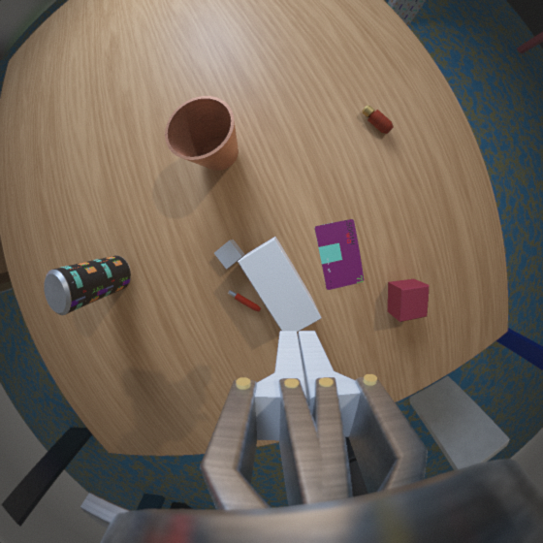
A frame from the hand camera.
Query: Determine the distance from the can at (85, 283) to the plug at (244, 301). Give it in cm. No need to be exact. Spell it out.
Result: Twenty centimetres
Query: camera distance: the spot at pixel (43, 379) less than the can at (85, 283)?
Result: No
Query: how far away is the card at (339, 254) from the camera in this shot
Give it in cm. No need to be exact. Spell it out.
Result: Thirty centimetres
